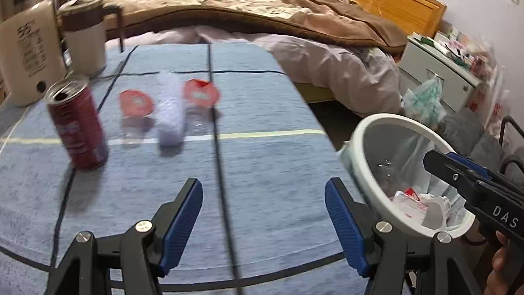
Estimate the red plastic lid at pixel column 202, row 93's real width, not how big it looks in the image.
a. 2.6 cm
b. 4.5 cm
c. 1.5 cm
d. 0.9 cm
b.
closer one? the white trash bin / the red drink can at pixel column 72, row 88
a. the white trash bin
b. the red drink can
b.
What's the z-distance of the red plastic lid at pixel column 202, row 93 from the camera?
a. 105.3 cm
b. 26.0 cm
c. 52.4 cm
b.
